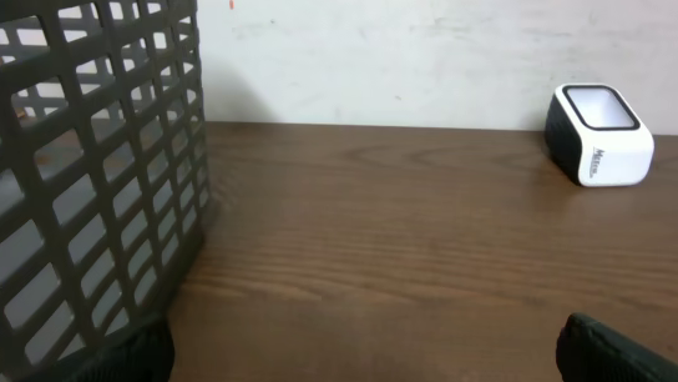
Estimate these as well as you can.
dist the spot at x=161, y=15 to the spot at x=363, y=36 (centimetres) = 35.2
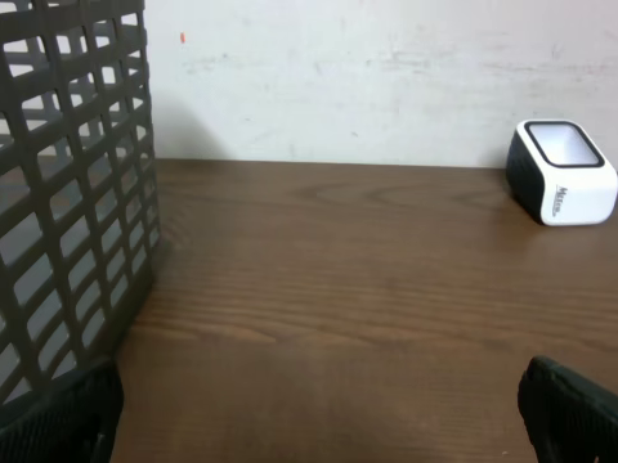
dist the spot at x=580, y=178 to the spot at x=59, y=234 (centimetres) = 48.2
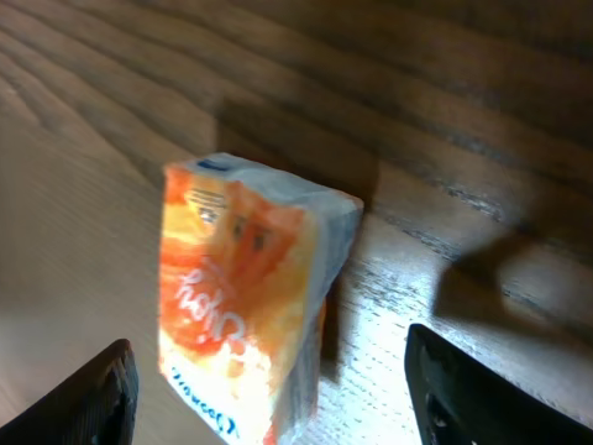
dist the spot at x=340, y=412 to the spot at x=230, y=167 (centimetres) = 8.7
